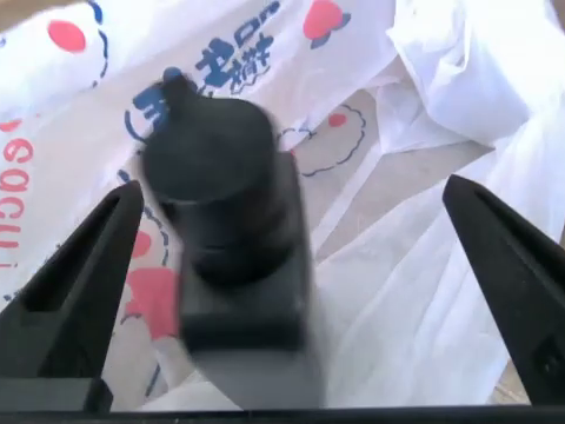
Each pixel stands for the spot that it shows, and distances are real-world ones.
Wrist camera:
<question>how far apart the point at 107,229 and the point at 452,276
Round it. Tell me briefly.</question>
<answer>About 15 centimeters.</answer>
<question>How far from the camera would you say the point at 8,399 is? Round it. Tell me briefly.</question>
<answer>5 centimeters.</answer>
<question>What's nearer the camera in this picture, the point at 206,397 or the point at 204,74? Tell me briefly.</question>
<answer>The point at 206,397, it seems.</answer>
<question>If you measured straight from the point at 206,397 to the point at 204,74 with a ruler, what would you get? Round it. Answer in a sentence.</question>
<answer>It's about 15 centimeters.</answer>
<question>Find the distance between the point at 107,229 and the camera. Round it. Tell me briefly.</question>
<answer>Estimated at 9 centimeters.</answer>
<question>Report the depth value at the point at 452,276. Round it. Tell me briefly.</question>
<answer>Approximately 17 centimeters.</answer>
